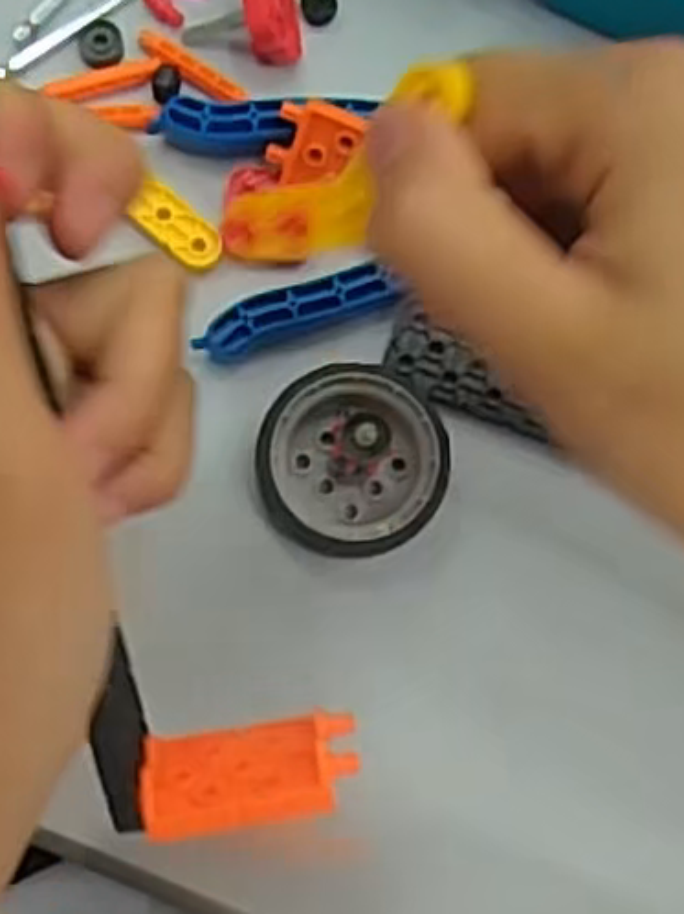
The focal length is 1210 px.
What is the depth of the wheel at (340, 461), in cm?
31.6
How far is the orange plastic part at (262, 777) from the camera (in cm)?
25.0
